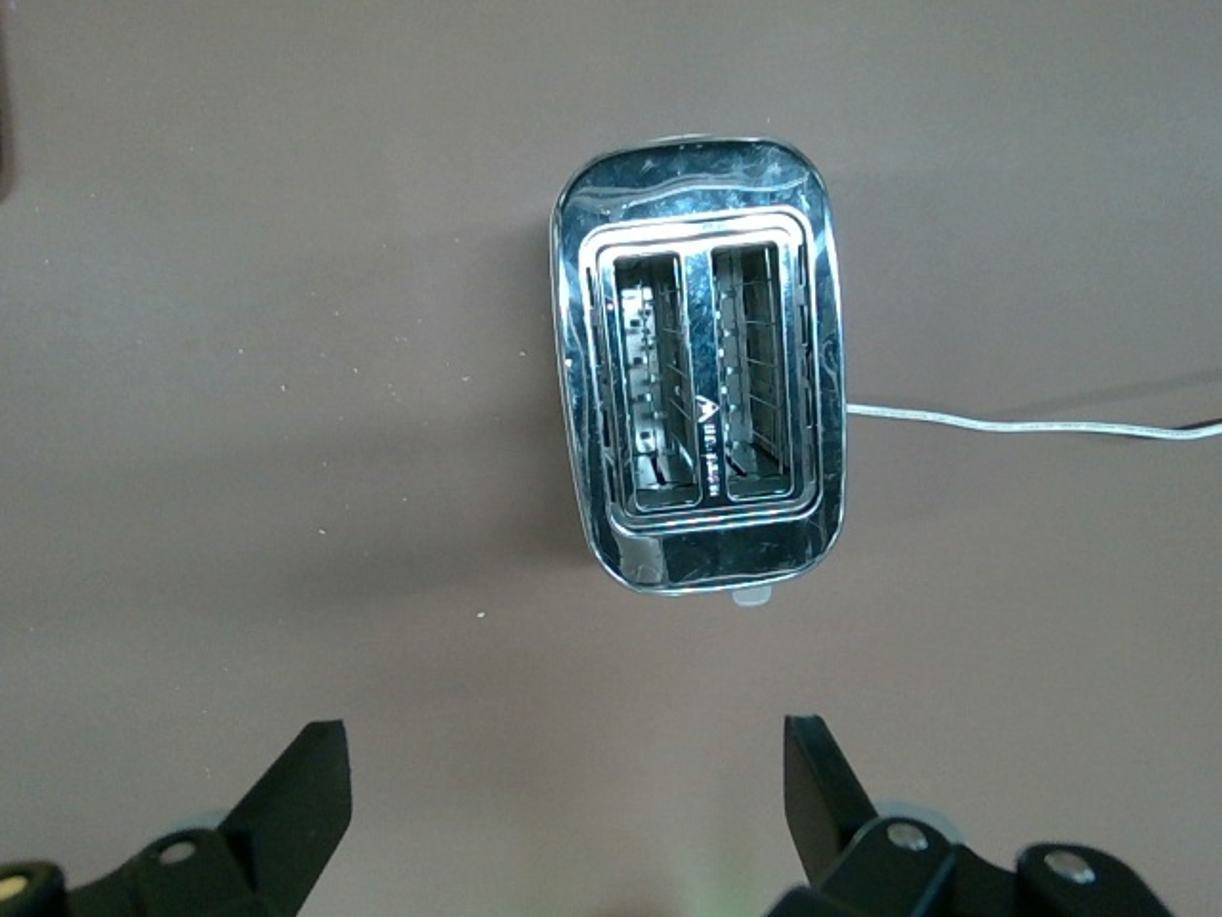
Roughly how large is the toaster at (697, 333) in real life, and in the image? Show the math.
Real span ≈ 24.8 cm
Edge pixels: (687, 137), (712, 589)
Span in the image = sqrt((712 - 687)^2 + (589 - 137)^2) = 453 px
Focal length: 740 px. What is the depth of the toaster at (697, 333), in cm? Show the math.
Distance = focal length * real span / span in the image = 740 * 24.8 / 453 = 40.5 cm
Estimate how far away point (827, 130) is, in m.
0.549
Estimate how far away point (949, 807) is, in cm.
65.9
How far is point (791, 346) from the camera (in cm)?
40.8
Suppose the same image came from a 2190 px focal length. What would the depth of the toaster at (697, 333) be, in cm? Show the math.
Distance = focal length * real span / span in the image = 2190 * 24.8 / 453 = 119.9 cm
